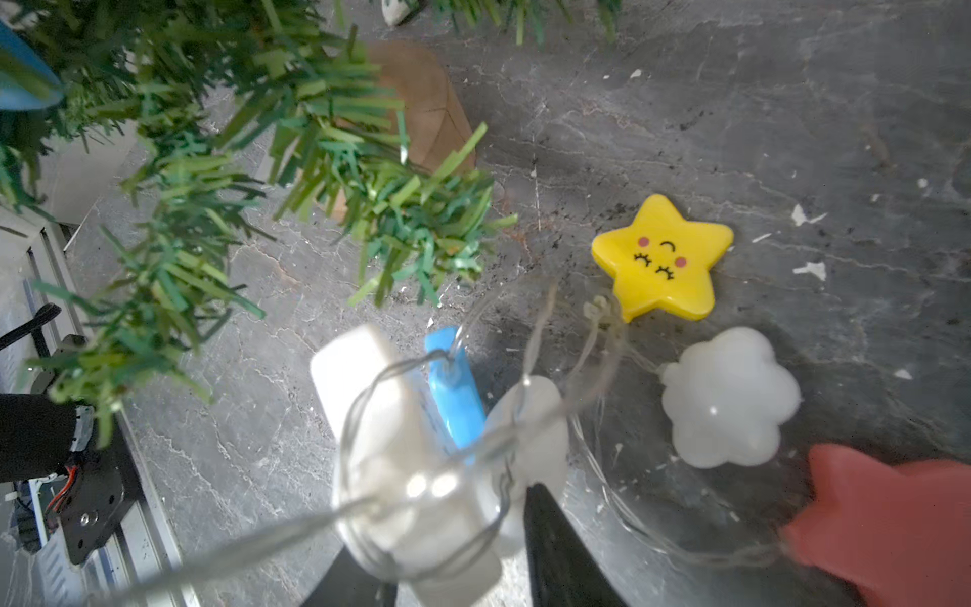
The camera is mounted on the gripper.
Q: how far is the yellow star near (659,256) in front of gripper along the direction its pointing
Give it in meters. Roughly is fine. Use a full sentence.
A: The approach-axis offset between the TCP and the yellow star near (659,256) is 0.09 m.
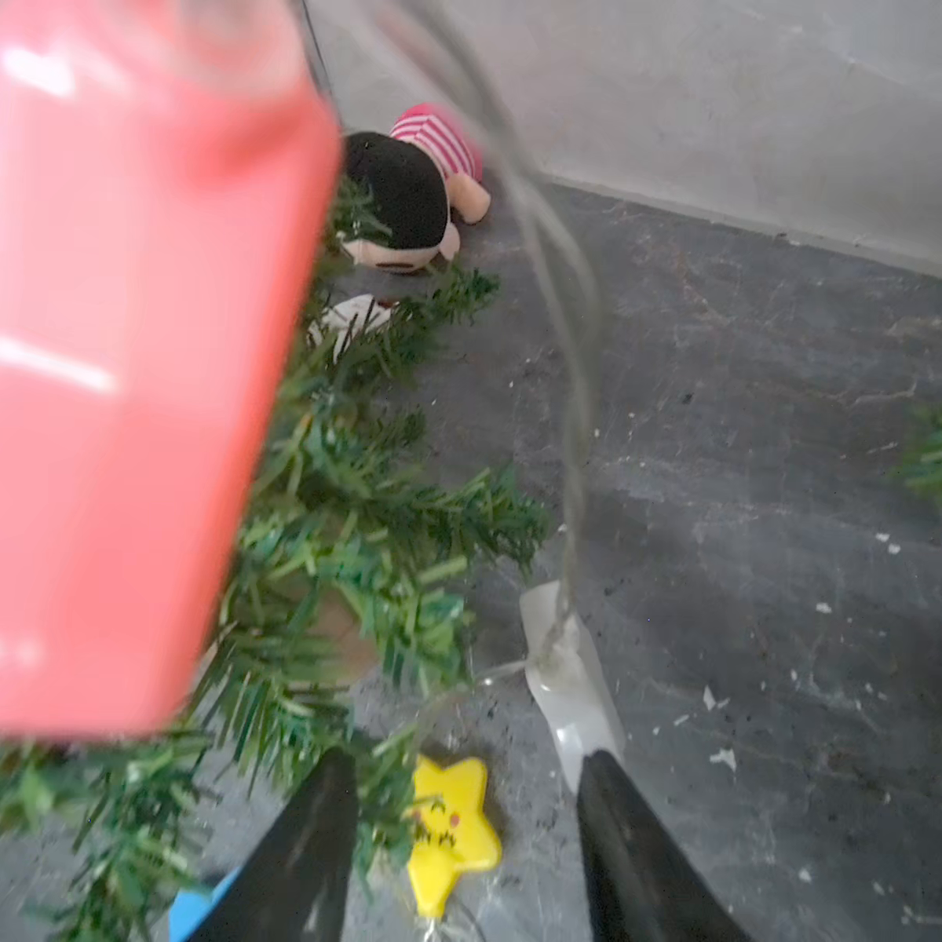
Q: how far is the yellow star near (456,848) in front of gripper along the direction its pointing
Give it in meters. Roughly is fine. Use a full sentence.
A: The approach-axis offset between the TCP and the yellow star near (456,848) is 0.08 m.
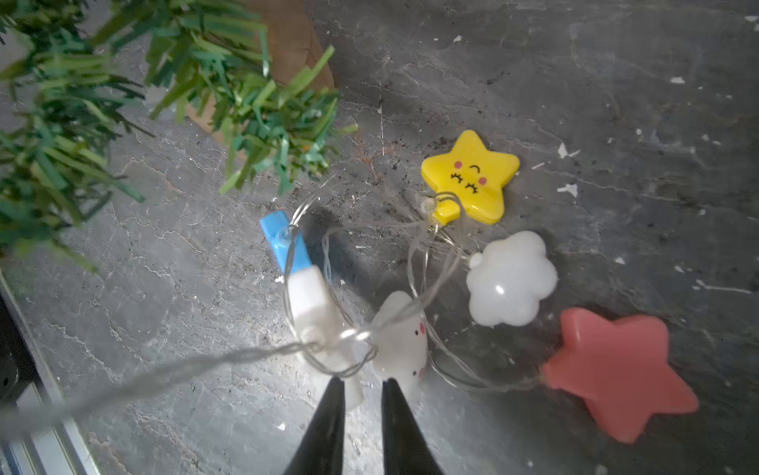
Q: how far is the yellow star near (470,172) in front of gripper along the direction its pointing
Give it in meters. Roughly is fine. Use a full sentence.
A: The approach-axis offset between the TCP and the yellow star near (470,172) is 0.10 m.
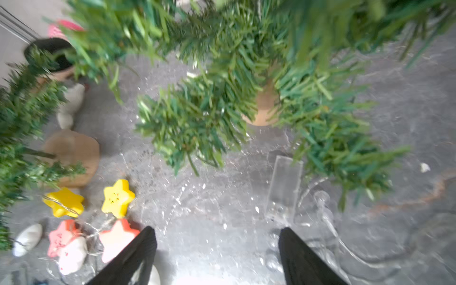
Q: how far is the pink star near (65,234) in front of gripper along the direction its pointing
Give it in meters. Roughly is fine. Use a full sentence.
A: The approach-axis offset between the TCP and the pink star near (65,234) is 0.12 m.
